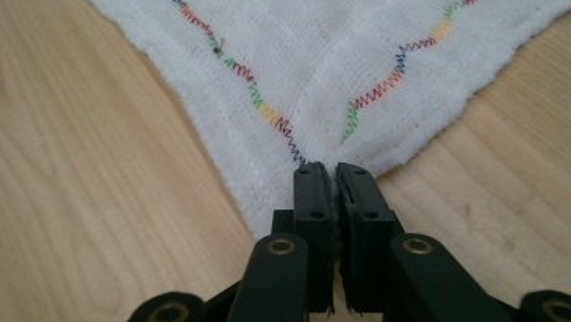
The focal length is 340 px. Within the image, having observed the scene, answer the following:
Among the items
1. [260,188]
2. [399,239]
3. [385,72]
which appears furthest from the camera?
[385,72]

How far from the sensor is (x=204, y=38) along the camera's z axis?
0.454ft

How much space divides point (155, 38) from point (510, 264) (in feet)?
0.517

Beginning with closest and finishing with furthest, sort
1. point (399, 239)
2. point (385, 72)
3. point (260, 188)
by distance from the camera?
point (399, 239), point (260, 188), point (385, 72)

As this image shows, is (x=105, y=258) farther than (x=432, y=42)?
No

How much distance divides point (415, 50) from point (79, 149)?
135 millimetres

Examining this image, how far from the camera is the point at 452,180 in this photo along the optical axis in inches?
4.48

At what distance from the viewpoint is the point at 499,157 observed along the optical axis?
0.116 meters

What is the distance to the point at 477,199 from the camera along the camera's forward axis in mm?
110

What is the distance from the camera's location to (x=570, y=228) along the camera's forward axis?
0.342 feet

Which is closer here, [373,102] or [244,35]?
[373,102]

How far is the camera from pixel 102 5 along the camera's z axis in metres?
0.157

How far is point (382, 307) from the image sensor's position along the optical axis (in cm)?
7.5

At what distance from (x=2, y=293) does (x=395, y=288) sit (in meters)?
0.122

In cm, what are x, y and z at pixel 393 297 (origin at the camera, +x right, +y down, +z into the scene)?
(2.2, 2.8, 6.9)

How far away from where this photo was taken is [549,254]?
0.102 meters

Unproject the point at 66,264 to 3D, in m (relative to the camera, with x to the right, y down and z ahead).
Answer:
(-0.071, 0.034, 0.113)

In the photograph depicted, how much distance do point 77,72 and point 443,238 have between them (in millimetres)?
154

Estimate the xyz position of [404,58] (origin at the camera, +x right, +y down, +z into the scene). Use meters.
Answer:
(0.047, -0.041, 0.133)

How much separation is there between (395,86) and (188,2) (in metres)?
0.101

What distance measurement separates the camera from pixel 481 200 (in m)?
0.110

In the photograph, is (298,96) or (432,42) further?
(432,42)

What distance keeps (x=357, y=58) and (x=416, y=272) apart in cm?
8.1
